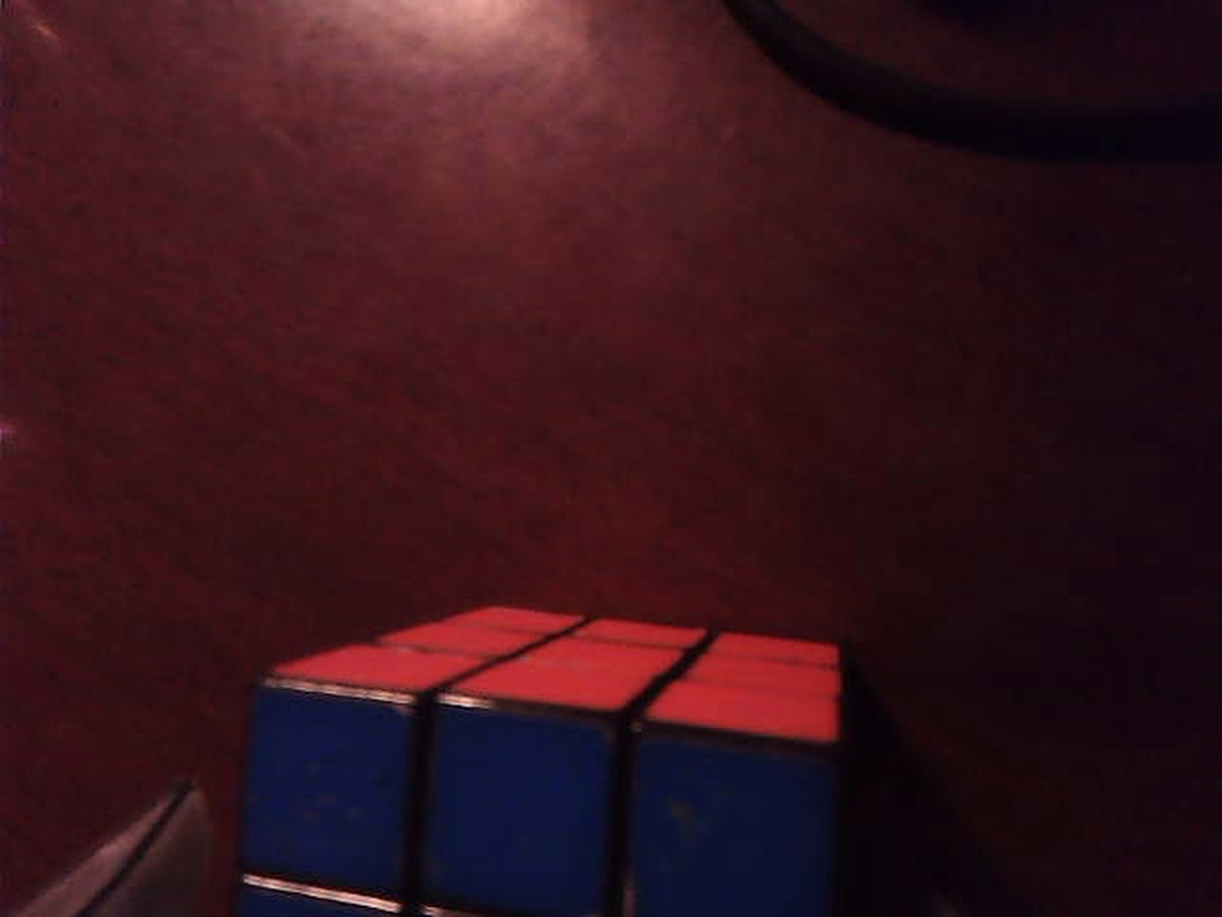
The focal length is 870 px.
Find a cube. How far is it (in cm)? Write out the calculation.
Pixel: (736, 772)
Edge pixels: (633, 797), (837, 806)
Apparent size = √((837 − 633)² + (806 − 797)²) = 204 px
True size ≈ 1.7 cm
Depth = focal length × true size ÷ apparent size = 870 × 1.7 ÷ 204 = 7.2 cm
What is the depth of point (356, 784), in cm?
8.0
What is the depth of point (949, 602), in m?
0.126
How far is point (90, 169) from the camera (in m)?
0.164
